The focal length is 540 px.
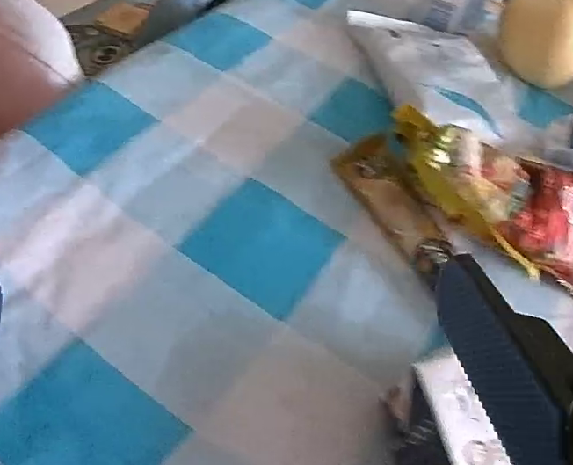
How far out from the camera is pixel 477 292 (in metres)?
0.101

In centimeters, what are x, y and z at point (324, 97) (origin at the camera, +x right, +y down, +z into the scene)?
(2.3, -7.8, 30.8)

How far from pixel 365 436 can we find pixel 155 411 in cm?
7.6

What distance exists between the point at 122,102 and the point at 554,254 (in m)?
0.237

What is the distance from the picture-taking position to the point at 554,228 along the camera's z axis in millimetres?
251

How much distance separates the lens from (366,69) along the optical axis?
0.334m

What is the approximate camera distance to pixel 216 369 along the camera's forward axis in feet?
0.644

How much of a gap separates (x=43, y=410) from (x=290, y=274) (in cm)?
11.3

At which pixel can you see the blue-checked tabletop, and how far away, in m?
[184,165], 0.253 m

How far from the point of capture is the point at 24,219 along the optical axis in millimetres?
213

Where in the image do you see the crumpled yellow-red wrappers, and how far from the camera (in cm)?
(473, 191), 23.2 cm

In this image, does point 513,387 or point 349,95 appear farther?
point 349,95

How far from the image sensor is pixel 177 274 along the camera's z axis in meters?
0.217

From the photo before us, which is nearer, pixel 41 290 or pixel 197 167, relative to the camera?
pixel 41 290

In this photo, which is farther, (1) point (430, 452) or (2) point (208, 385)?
(2) point (208, 385)

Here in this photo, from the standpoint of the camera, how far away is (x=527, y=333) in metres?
0.088

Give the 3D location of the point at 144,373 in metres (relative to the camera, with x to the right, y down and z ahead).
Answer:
(-0.050, 0.053, 0.189)

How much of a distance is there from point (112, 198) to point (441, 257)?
149mm

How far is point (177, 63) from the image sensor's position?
0.298 m
